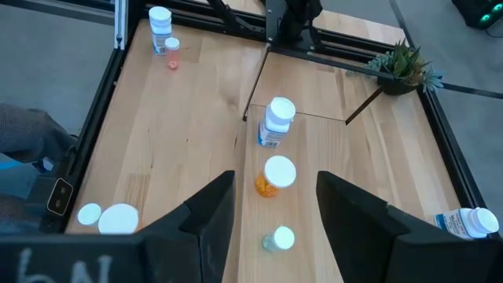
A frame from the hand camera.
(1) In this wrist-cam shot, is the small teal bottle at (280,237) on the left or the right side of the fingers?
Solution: right
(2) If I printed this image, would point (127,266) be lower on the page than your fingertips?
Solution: yes
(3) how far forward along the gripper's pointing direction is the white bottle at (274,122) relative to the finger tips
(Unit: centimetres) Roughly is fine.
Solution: roughly 27 cm
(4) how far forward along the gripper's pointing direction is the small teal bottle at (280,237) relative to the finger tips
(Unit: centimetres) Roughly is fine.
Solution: roughly 15 cm
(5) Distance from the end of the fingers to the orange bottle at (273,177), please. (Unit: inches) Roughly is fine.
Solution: roughly 9 in
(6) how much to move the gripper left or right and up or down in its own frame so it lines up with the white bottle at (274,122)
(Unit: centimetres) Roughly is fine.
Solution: right by 3 cm, down by 5 cm
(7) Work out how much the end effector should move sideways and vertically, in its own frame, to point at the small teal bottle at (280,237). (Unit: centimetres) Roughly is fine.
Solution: right by 3 cm, down by 16 cm
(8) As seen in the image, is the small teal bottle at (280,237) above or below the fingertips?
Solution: below
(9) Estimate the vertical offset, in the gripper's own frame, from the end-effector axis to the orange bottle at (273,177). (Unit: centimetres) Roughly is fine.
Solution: down by 11 cm
